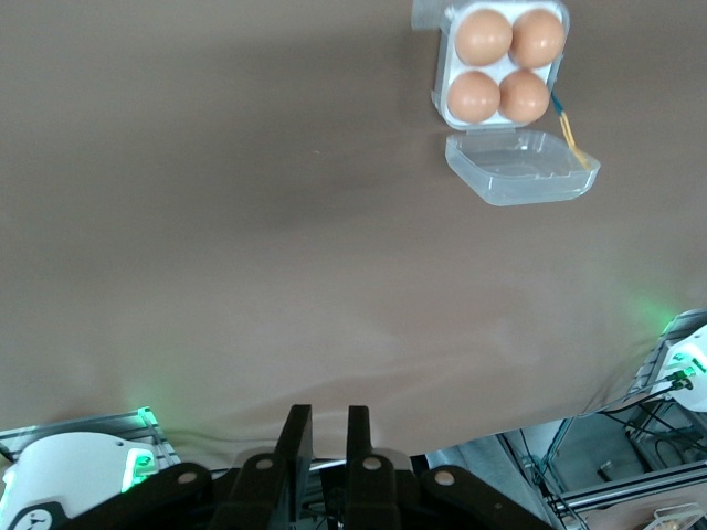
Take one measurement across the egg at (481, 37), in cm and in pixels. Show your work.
Physical size ≈ 4.5 cm
Edge pixels: (455, 37), (512, 37)
Apparent size = 512 - 455 = 57 px
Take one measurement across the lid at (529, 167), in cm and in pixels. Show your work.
Physical size ≈ 12.0 cm
Edge pixels: (450, 167), (599, 167)
Apparent size = 599 - 450 = 149 px
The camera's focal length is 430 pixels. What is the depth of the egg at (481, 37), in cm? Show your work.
Depth = focal length · physical size / apparent size = 430 · 4.5 / 57 = 33.9 cm
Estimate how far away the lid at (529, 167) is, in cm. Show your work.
Depth = focal length · physical size / apparent size = 430 · 12.0 / 149 = 34.6 cm
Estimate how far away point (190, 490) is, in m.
0.106
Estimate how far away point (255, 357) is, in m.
0.560
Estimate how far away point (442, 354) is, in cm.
64.4
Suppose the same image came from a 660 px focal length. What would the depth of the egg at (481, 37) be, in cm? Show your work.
Depth = focal length · physical size / apparent size = 660 · 4.5 / 57 = 52.1 cm
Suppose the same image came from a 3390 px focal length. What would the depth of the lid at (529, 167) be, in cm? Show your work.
Depth = focal length · physical size / apparent size = 3390 · 12.0 / 149 = 273.0 cm
